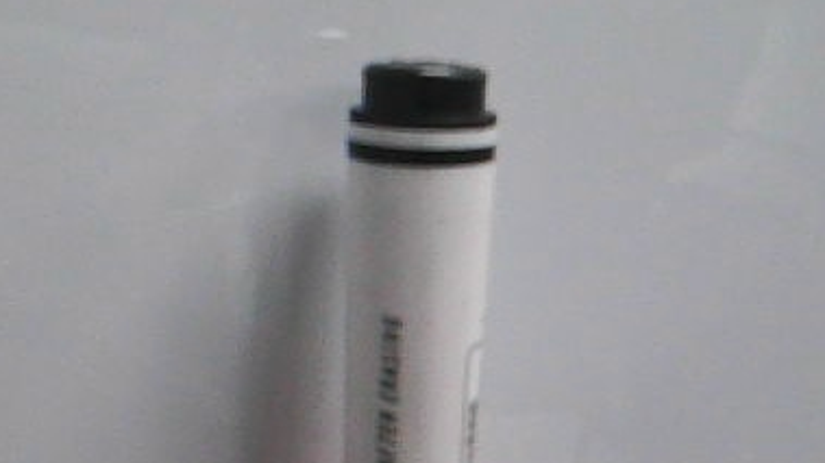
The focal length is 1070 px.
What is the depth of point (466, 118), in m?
0.100
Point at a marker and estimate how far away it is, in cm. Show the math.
Pixel: (421, 142)
Opposite edges: (347, 356), (480, 360)
Apparent size = sqrt((480 - 347)^2 + (360 - 356)^2) = 133 px
Actual size: about 1.3 cm
Depth = focal length * actual size / apparent size = 1070 * 1.3 / 133 = 10.5 cm
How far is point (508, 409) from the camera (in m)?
0.151
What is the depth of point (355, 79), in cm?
12.2
